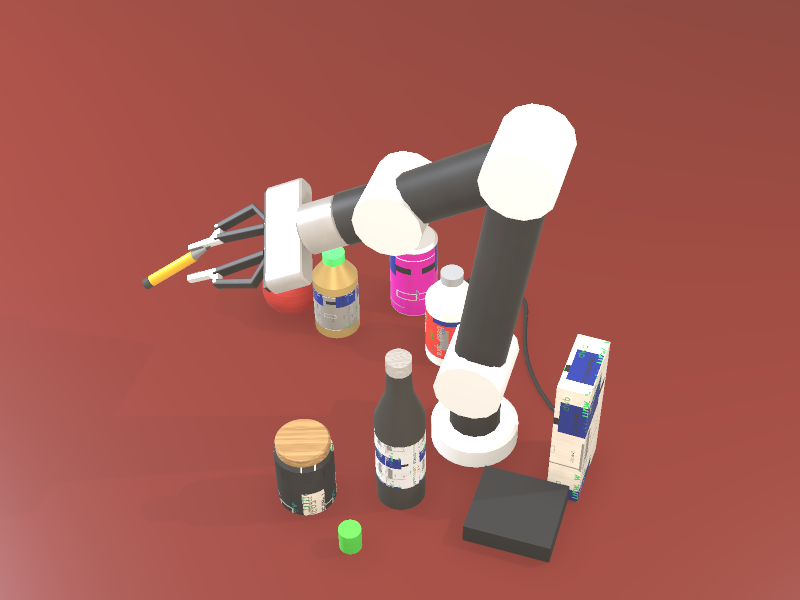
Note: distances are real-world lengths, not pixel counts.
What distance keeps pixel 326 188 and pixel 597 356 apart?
684 millimetres

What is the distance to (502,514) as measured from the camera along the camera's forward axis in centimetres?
151.3

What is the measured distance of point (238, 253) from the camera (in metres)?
1.906

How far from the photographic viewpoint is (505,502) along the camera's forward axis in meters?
1.526

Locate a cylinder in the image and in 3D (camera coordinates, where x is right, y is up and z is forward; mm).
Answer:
(350,536), at (-57, -274, 1489)

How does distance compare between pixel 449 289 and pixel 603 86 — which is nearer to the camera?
pixel 449 289

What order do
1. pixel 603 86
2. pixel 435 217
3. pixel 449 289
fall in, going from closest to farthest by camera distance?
pixel 435 217, pixel 449 289, pixel 603 86

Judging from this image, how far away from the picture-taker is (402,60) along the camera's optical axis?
2282 mm

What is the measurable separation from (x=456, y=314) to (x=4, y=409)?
60.4cm

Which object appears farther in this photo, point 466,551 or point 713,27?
point 713,27

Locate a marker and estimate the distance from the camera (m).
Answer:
[173,268], 1.591 m

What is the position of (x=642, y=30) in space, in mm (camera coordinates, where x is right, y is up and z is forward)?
(442, 491, 2344)

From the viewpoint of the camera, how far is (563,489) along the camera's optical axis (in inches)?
60.59

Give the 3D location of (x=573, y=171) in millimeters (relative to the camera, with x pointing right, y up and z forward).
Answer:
(275, 204, 2040)

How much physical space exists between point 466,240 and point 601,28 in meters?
0.651

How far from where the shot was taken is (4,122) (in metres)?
2.159

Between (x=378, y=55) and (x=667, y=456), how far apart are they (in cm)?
100.3

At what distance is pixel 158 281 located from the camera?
1.599 m

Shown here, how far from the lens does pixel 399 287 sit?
1.769 metres
